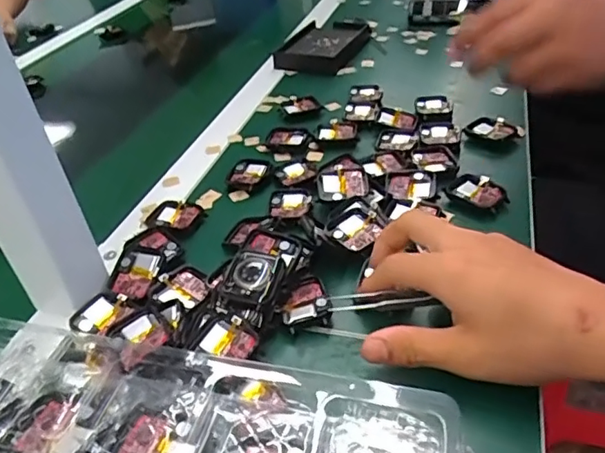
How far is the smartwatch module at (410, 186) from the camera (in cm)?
46.8
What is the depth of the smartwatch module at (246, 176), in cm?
51.3
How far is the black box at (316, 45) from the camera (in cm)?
76.0
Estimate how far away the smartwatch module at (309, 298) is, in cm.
37.0
